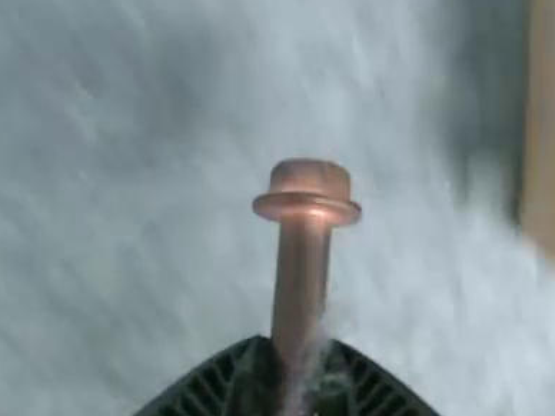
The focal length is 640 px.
What depth would a depth sensor at the camera report for the copper bolt seen at (x=303, y=250) in centimetres? Answer in a sentence.
The copper bolt seen at (x=303, y=250) sits 11.3 centimetres from the camera.
Hey, which is nearer the camera, the spot at (x=62, y=218) or the spot at (x=549, y=310)? Answer in a sentence.
Of the spot at (x=62, y=218) and the spot at (x=549, y=310), nearest the camera position is the spot at (x=549, y=310).
Please report the distance between the lens and the spot at (x=322, y=250). Measure in centimetres. Answer in a sentence.
The distance from the camera to the spot at (x=322, y=250) is 11.5 centimetres.
Checking: how far is the spot at (x=322, y=250) from the copper bolt seen at (x=303, y=250) in centimetres? Answer in a sentence.
The spot at (x=322, y=250) and the copper bolt seen at (x=303, y=250) are 0.4 centimetres apart.
Say which is nearer to the lens: the spot at (x=6, y=380) or the spot at (x=501, y=402). Answer in a sentence.
Measured from the camera, the closer of the spot at (x=6, y=380) and the spot at (x=501, y=402) is the spot at (x=501, y=402).
Straight-line distance, the spot at (x=6, y=380) to the spot at (x=501, y=402) in centimetres? Answer in a sentence.
The spot at (x=6, y=380) and the spot at (x=501, y=402) are 16.0 centimetres apart.
